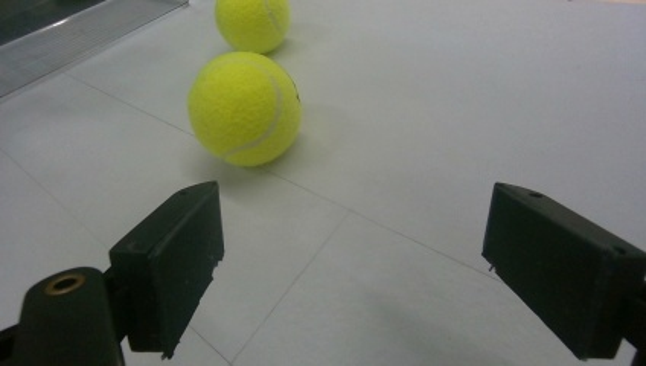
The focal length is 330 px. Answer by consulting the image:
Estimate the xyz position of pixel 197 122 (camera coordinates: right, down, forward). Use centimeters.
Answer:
(-6.9, -3.3, 18.2)

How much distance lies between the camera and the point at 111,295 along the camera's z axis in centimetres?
6.3

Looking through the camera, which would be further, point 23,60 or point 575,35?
point 23,60

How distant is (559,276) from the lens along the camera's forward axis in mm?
73

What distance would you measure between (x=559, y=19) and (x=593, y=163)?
17.8cm

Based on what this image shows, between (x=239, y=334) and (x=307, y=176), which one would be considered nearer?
(x=239, y=334)

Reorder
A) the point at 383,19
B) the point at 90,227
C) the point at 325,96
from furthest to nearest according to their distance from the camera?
1. the point at 383,19
2. the point at 325,96
3. the point at 90,227

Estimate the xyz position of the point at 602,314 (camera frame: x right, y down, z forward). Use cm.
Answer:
(5.5, 2.6, 6.5)

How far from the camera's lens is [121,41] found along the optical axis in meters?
0.394

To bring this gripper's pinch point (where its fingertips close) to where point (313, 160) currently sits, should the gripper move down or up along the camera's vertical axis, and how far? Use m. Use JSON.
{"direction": "up", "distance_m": 0.020}

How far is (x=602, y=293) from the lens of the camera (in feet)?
0.209

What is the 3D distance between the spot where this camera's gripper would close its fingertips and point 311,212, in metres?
0.076

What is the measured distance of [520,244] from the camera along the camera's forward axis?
3.36 inches

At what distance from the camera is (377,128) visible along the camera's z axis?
224 millimetres

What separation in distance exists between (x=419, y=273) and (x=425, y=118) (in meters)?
0.114

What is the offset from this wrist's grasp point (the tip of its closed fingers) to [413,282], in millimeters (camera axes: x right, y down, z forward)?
(33, 39, 39)

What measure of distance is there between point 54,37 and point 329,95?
418 millimetres

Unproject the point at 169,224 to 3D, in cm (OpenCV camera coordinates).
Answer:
(-3.4, 0.9, 7.3)

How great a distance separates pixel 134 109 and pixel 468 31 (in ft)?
0.990

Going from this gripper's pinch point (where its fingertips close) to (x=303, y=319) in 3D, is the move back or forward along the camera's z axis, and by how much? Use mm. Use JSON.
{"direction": "forward", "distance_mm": 35}

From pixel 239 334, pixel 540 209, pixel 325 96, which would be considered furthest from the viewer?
pixel 325 96

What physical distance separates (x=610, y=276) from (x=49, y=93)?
438 millimetres

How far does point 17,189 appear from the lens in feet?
0.776

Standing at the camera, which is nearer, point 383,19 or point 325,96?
point 325,96

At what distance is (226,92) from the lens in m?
0.171

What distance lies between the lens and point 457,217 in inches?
6.72

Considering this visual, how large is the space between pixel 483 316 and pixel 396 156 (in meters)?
0.101
